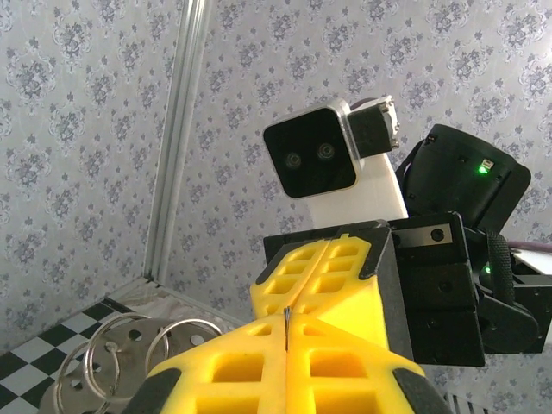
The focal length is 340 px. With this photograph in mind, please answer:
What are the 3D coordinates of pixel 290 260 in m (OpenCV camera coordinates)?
(0.004, 0.023, 0.148)

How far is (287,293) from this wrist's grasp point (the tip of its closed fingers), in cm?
2.8

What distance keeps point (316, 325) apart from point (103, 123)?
632mm

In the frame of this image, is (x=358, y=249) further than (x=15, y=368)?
No

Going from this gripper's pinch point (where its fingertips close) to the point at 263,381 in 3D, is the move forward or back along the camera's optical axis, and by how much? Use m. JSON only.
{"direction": "back", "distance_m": 0.033}

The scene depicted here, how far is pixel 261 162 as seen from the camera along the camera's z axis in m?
0.738

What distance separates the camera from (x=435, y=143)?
0.218 metres

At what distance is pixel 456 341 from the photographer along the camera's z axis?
0.147 meters

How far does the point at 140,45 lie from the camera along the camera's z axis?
0.618m

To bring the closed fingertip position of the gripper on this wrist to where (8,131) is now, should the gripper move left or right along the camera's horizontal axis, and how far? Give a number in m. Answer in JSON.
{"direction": "left", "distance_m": 0.369}

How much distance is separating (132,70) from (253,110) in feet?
0.795

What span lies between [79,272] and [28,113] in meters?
0.322

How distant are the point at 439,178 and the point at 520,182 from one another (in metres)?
0.055

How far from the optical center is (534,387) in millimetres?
644

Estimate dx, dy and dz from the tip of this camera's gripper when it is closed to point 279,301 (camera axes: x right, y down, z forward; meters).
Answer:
(-0.001, -0.002, 0.024)

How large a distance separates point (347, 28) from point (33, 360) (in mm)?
756

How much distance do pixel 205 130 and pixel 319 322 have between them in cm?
73.1

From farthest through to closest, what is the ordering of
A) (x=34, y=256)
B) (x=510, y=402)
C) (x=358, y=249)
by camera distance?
(x=510, y=402) > (x=34, y=256) > (x=358, y=249)

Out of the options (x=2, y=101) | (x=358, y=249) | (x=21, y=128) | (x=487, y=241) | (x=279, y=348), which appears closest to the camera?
(x=279, y=348)

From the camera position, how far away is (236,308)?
0.832 metres

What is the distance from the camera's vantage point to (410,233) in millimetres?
165

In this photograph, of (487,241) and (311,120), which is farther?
(487,241)

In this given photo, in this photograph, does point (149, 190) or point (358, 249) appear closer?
point (358, 249)

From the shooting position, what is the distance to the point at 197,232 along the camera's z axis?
82.5 centimetres

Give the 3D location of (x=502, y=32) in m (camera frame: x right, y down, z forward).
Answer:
(0.371, -0.292, 0.558)

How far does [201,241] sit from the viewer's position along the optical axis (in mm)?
827

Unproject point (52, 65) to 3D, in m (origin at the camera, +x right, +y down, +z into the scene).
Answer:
(-0.327, -0.203, 0.480)
